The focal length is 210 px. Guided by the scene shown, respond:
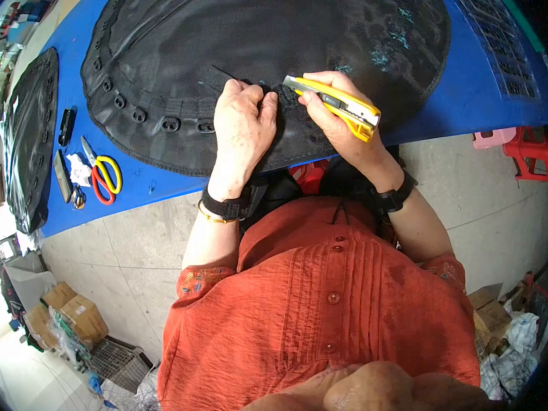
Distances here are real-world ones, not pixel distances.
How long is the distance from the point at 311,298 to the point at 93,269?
8.340ft

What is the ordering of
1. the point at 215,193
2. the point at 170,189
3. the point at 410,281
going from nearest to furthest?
the point at 410,281
the point at 215,193
the point at 170,189

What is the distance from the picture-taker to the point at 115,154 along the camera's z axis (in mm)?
339

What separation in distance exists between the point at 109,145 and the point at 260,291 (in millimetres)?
419

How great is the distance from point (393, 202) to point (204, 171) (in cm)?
29.5

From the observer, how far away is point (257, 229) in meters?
0.434

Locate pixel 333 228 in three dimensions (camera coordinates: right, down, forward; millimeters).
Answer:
(98, 38, 333)

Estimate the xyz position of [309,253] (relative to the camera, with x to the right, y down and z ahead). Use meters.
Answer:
(0.042, 0.057, 0.242)

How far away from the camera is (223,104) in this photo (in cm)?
25.0

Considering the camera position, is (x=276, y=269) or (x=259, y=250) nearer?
(x=276, y=269)

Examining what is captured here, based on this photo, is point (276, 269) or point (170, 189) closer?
point (276, 269)

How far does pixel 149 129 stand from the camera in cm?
32.0

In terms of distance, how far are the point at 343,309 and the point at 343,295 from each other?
15 mm

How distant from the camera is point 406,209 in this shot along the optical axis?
26.3 centimetres

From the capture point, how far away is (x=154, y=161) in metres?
0.334

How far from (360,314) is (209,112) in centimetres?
34.6

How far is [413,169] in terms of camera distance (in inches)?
36.96

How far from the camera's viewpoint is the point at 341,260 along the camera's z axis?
225mm

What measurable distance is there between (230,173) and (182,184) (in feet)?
0.480

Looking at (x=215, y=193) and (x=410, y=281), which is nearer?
(x=410, y=281)

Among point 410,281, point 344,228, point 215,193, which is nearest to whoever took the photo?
point 410,281

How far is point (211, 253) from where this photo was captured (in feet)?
1.018

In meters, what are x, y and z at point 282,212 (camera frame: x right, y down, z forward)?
(0.016, 0.014, 0.418)
